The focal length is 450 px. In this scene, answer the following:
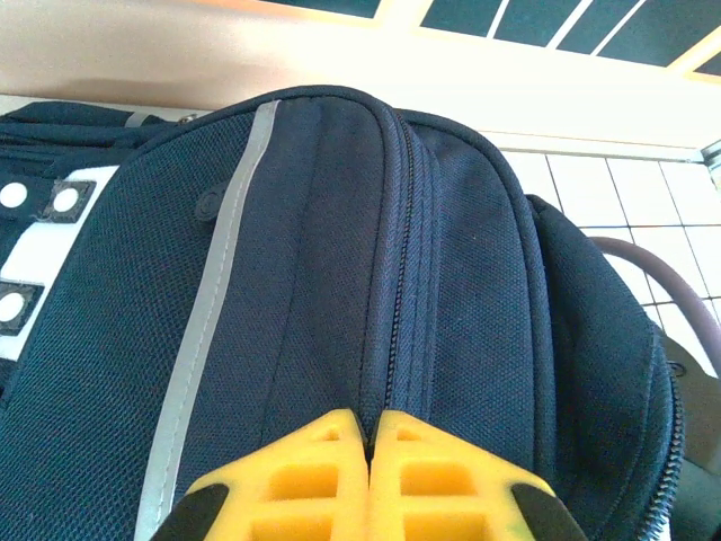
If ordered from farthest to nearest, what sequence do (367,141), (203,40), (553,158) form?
(553,158), (203,40), (367,141)

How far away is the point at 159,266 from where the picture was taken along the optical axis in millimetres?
145

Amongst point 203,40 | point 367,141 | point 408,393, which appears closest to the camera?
point 408,393

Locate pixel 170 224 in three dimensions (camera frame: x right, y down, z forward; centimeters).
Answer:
(-6.4, -1.6, 15.2)

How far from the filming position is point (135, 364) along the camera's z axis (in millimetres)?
133

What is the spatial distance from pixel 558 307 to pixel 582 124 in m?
0.500

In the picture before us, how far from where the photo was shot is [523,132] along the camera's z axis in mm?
538

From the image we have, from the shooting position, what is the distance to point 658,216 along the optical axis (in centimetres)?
57.9

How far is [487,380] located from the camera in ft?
0.388

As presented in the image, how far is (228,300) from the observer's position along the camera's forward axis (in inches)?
5.24

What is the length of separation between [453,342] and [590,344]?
0.136ft

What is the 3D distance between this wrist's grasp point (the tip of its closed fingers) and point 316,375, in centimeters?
2.6

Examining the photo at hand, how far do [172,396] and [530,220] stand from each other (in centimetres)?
12.0

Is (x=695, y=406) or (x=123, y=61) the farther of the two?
(x=123, y=61)

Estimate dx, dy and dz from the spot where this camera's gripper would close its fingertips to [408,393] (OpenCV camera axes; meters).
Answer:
(0.010, -0.006, 0.011)

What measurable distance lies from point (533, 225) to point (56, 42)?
379mm

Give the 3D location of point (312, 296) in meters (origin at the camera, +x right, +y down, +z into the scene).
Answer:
(-0.013, 0.007, 0.125)

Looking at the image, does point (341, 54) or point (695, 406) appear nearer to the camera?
point (695, 406)

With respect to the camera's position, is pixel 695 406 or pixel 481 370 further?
pixel 695 406

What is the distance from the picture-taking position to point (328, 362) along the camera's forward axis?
0.114m

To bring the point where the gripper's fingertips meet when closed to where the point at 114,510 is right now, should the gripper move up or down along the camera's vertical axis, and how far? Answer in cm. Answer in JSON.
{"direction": "down", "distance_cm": 2.9}

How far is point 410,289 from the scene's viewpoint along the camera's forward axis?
115mm

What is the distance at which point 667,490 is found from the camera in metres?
0.104

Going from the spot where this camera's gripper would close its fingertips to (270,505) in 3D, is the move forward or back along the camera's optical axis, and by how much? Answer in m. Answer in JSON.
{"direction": "back", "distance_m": 0.035}

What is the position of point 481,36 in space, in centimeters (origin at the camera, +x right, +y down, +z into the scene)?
(11.2, -21.5, 40.1)

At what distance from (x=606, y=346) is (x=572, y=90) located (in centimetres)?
45.5

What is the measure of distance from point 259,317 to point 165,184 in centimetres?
6.7
